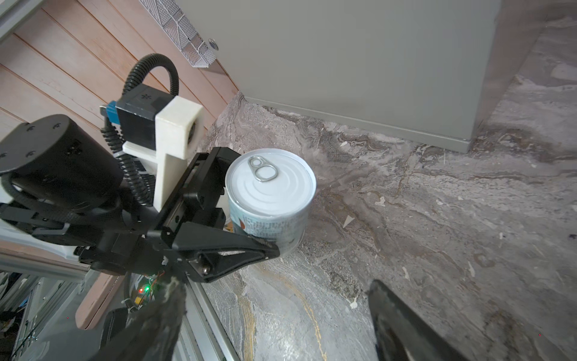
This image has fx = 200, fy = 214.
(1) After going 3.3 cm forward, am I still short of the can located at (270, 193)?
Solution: yes
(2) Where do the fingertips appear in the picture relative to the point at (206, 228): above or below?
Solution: below
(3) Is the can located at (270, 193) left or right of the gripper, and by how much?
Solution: 0.2 cm to the left
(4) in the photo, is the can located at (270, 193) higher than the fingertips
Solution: yes
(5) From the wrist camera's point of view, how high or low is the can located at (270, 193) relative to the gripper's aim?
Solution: 0.4 cm up
